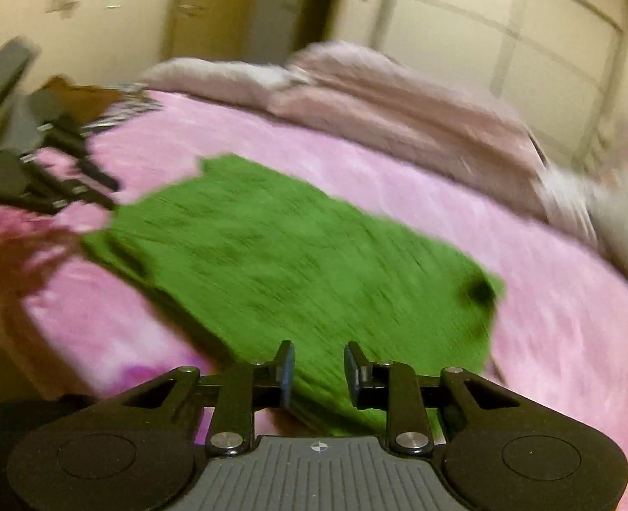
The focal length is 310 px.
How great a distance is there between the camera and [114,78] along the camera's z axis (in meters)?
1.278

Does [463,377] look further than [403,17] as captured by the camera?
No

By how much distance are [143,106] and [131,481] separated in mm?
943

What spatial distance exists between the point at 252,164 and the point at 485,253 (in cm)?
38.1

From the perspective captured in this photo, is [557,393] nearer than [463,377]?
No

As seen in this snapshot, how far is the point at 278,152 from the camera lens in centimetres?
59.9

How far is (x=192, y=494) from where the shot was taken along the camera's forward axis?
1.48 inches

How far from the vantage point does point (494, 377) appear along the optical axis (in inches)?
8.07

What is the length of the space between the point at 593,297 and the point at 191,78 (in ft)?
3.836

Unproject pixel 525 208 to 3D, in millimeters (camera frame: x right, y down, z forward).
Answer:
(552, -130, 686)

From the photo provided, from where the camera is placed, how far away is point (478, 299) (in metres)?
0.295

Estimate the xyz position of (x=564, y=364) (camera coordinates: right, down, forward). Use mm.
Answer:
(255, 107, 231)

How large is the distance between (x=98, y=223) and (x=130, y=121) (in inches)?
20.57

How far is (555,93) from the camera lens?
146.6 centimetres

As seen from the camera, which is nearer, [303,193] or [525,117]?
[303,193]

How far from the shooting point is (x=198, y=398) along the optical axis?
0.075 metres

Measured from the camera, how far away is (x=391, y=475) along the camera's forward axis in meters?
0.044

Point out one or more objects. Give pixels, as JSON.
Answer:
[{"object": "sweater", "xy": [299, 256]}]
